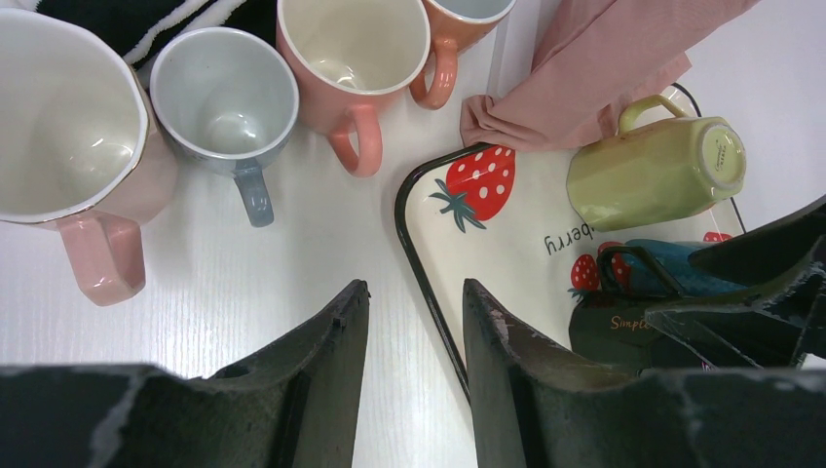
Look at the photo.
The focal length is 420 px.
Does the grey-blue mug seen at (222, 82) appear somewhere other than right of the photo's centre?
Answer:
Yes.
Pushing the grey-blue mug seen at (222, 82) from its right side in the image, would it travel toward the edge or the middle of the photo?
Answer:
The edge.
